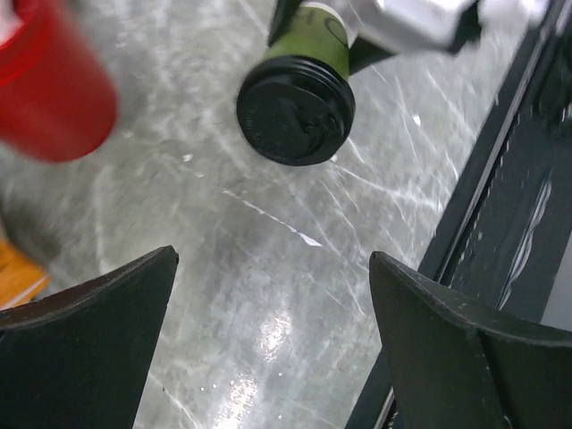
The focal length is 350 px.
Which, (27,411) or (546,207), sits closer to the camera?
(27,411)

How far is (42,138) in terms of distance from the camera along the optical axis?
0.820 ft

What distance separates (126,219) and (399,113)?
29.4cm

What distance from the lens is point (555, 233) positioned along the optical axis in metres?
0.394

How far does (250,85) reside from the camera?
23.1cm

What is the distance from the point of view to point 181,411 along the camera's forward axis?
303 mm

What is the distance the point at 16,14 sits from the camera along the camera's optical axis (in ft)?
0.572

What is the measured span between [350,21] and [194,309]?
0.334 meters

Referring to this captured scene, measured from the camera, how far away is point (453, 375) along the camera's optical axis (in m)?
0.076

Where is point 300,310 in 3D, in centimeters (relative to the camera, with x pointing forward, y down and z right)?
(33.3, 8.9, 1.5)

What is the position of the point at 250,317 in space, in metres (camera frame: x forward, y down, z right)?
(0.323, 0.093, -0.032)

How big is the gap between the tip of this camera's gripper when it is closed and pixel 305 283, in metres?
0.194

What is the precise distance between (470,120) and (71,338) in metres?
0.429

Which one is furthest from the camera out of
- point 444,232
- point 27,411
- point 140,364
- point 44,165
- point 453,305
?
point 444,232

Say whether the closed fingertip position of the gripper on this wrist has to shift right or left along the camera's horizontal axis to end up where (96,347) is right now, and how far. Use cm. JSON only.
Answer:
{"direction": "left", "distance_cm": 4.3}

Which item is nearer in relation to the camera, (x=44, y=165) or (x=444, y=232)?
(x=44, y=165)

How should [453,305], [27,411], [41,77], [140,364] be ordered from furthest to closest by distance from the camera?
[41,77]
[140,364]
[453,305]
[27,411]

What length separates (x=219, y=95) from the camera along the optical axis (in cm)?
33.7

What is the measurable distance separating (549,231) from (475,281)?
0.112 meters

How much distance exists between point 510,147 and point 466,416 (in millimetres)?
412

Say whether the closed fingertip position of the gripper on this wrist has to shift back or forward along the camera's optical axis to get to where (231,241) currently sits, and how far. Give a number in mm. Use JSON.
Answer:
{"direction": "forward", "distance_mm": 177}

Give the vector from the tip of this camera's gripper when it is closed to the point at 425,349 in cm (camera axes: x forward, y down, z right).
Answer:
(-5.8, 1.7, 4.3)

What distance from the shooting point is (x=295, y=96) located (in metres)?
0.226

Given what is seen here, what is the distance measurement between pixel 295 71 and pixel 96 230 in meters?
0.216

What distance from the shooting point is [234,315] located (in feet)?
1.050

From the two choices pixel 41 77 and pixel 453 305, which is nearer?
pixel 453 305

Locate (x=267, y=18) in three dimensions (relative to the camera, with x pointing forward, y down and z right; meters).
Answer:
(0.354, -0.202, -0.018)
